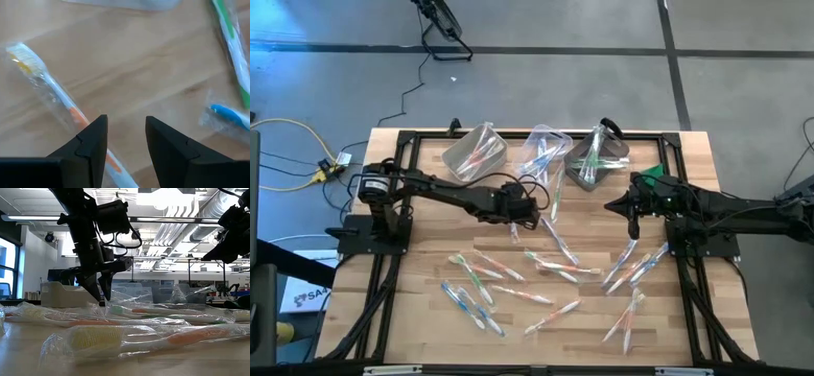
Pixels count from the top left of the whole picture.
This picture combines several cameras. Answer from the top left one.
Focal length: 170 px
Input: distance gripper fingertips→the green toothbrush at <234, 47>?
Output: 119 mm
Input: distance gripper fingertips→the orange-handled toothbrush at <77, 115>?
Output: 44 mm
